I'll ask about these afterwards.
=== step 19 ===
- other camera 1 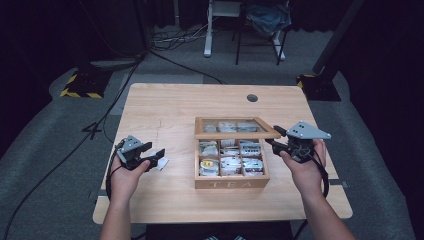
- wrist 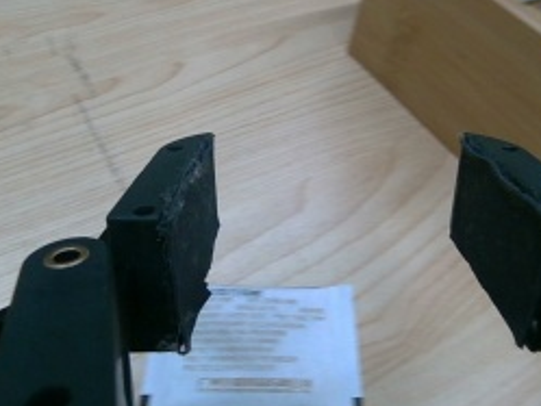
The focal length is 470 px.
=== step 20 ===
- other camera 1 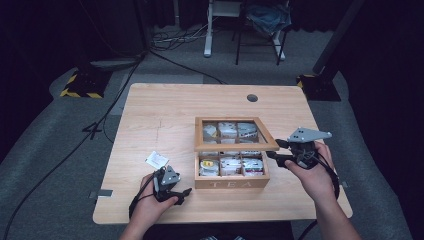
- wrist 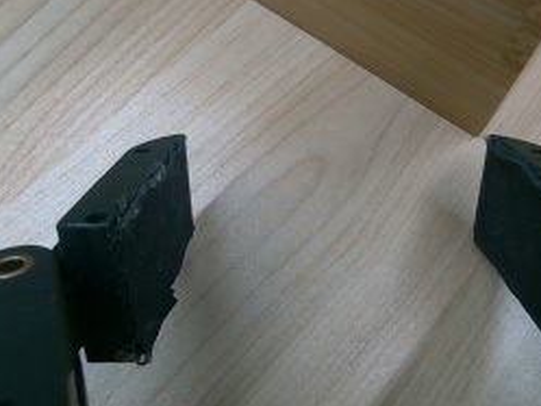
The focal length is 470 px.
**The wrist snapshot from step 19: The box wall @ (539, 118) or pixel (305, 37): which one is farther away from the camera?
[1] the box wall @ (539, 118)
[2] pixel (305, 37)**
2

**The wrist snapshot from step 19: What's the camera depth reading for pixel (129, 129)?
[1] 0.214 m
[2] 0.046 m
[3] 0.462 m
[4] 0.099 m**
1

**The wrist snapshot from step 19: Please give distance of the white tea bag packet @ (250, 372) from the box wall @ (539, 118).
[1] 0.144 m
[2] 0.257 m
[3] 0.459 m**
1

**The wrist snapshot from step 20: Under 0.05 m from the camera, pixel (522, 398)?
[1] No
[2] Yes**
1

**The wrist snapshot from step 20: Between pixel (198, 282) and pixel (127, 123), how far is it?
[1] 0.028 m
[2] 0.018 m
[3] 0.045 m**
3

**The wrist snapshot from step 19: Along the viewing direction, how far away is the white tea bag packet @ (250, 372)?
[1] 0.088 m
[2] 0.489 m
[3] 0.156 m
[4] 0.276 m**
3

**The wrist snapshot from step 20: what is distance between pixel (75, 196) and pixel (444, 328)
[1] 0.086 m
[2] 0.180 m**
1

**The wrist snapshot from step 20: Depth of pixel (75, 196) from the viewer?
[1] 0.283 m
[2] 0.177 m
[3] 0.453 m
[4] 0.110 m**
4

